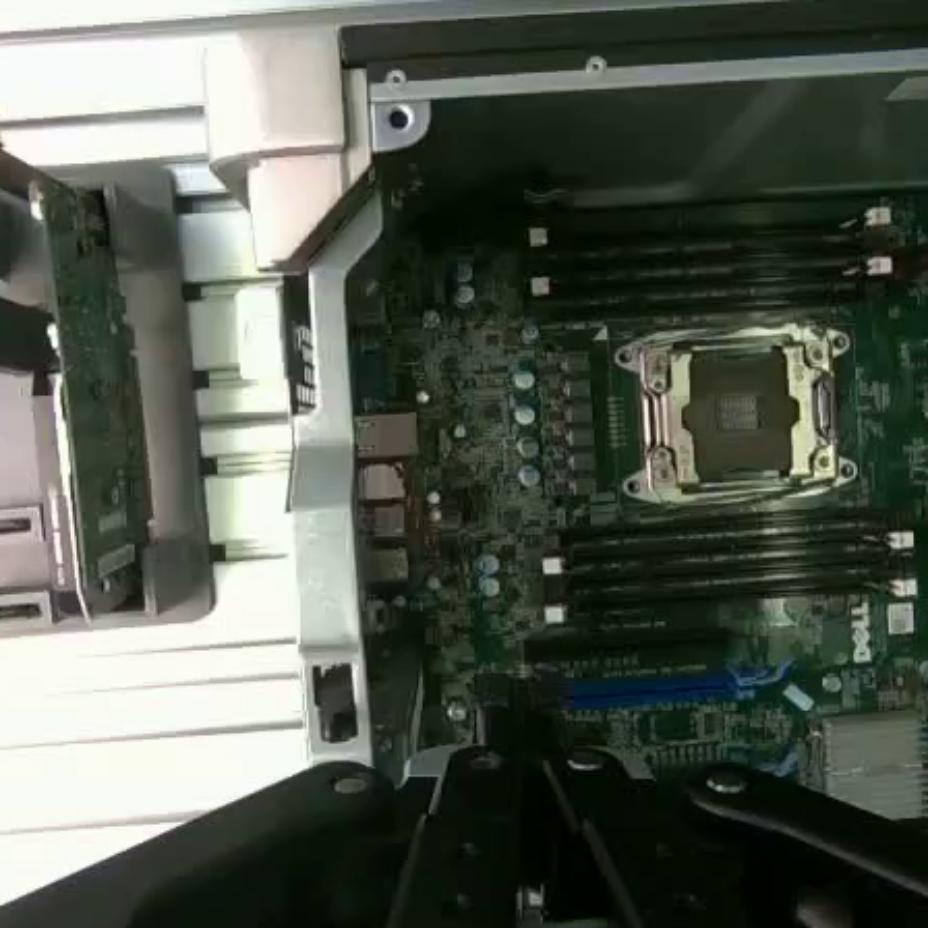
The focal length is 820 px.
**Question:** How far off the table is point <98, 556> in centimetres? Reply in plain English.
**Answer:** Point <98, 556> is 6.9 centimetres above the table.

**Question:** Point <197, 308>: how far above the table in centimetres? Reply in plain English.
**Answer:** Measured up from the table, point <197, 308> is at 0.0 centimetres.

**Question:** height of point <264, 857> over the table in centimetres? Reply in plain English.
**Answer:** Point <264, 857> is 28.1 centimetres above the table.

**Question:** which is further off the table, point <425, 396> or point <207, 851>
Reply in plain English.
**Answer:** The one that's higher is point <207, 851>.

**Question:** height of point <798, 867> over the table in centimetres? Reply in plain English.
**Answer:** Point <798, 867> is 27.5 centimetres above the table.

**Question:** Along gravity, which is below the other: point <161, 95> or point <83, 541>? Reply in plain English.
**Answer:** Of point <161, 95> and point <83, 541>, point <161, 95> is lower.

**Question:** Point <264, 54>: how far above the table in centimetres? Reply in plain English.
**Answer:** Point <264, 54> is 16.6 centimetres above the table.

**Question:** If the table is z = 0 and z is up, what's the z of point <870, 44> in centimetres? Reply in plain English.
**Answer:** Point <870, 44> is 16.0 centimetres above the table.

